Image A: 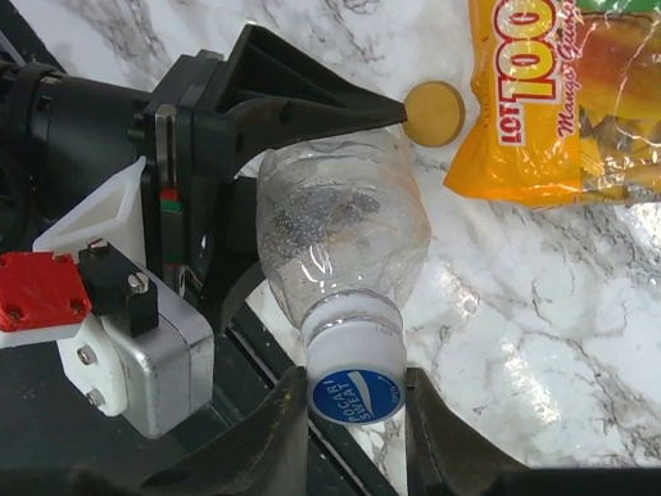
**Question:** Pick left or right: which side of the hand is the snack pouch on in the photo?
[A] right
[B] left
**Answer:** A

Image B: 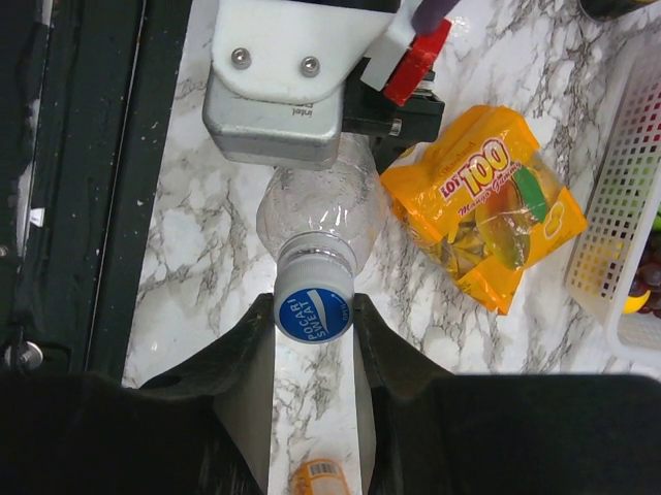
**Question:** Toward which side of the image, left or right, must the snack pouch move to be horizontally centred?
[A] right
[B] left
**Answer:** B

